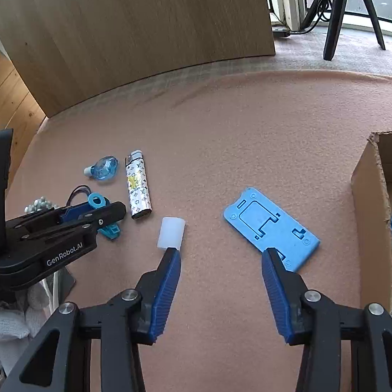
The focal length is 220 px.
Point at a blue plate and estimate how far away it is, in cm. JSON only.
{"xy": [269, 228], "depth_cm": 16.2}
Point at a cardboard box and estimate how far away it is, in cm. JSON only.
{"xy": [371, 199], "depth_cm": 11.6}
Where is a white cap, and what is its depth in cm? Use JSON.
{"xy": [171, 232], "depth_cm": 17.6}
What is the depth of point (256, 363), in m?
0.12
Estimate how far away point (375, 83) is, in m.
0.20
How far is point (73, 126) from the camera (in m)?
0.33
